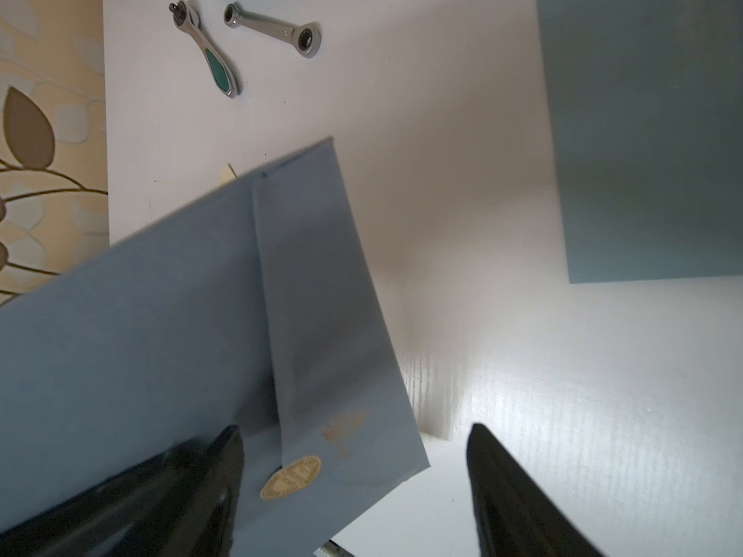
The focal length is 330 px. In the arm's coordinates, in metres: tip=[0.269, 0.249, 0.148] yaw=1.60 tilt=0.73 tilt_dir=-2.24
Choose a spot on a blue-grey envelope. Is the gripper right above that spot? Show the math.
Blue-grey envelope: pixel (79, 353)
Going straight down, the gripper lands at: (475, 342)
Offset right in the picture ≈ -0.032 m
Offset up in the picture ≈ 0.033 m (measured parallel to the ground, though from here the point appears below the landing spot)
Picture right, in the arm's axes = (cos(yaw), sin(yaw)) = (cos(1.60), sin(1.60)) = (-0.029, 1.000)
Picture up, in the arm's axes = (-sin(yaw), cos(yaw)) = (-1.000, -0.029)
Move = offset right × picture right + offset up × picture up = -0.032 × (-0.029, 1.000) + 0.033 × (-1.000, -0.029) = (-0.032, -0.033) m
New position = tip + move = (0.269, 0.249) + (-0.032, -0.033) = (0.237, 0.216) m
Length of the move = √((-0.032)² + (-0.033)²) = 0.046 m
Lined up (within 0.02 m)? 0.046 ≥ 0.02, so no
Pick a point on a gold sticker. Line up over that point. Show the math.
Gold sticker: pixel (291, 477)
Going straight down, the gripper lands at: (475, 342)
Offset right in the picture ≈ -0.044 m
Offset up in the picture ≈ -0.036 m
Picture right, in the arm's axes = (cos(yaw), sin(yaw)) = (cos(1.60), sin(1.60)) = (-0.029, 1.000)
Picture up, in the arm's axes = (-sin(yaw), cos(yaw)) = (-1.000, -0.029)
Move = offset right × picture right + offset up × picture up = -0.044 × (-0.029, 1.000) + (-0.036) × (-1.000, -0.029) = (0.037, -0.043) m
New position = tip + move = (0.269, 0.249) + (0.037, -0.043) = (0.306, 0.206) m
Length of the move = √(0.037² + (-0.043)²) = 0.057 m
Lined up before the move (within 0.02 m)? 0.057 ≥ 0.02, so no
